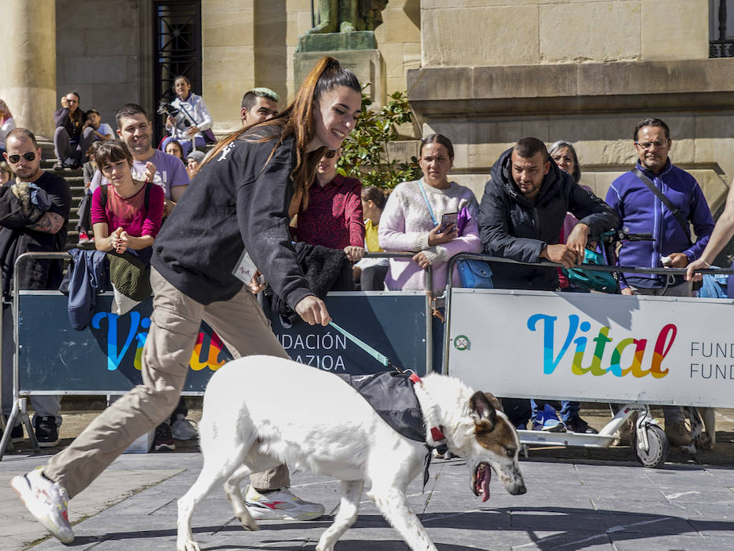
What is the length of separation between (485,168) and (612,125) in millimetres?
1381

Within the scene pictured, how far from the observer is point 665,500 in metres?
6.08

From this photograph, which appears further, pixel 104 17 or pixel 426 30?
pixel 104 17

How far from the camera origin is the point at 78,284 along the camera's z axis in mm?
7888

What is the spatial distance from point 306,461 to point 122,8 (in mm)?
21018

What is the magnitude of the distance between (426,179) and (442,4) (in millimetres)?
4071

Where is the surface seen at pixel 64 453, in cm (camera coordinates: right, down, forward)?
(-135, 80, 499)

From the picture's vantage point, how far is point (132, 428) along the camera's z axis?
5.00m

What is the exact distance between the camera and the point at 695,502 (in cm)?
605

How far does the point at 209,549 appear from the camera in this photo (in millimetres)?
4813

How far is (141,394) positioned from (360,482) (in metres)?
1.14

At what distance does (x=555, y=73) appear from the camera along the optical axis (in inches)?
446

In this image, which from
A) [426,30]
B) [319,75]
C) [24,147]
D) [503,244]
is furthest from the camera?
[426,30]

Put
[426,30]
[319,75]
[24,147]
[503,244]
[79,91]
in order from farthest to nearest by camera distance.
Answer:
1. [79,91]
2. [426,30]
3. [24,147]
4. [503,244]
5. [319,75]

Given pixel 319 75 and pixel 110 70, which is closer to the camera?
pixel 319 75

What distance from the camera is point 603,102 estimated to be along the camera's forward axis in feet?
37.3

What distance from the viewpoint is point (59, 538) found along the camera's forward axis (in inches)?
191

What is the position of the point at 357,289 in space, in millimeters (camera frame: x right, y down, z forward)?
(-75, 112, 9140)

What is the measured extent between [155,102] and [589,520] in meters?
19.8

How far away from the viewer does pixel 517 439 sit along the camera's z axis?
4446mm

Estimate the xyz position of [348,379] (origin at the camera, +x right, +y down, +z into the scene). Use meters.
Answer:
(-0.08, 0.43, 4.60)

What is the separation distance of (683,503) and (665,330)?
1.68 metres

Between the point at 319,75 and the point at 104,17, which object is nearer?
the point at 319,75
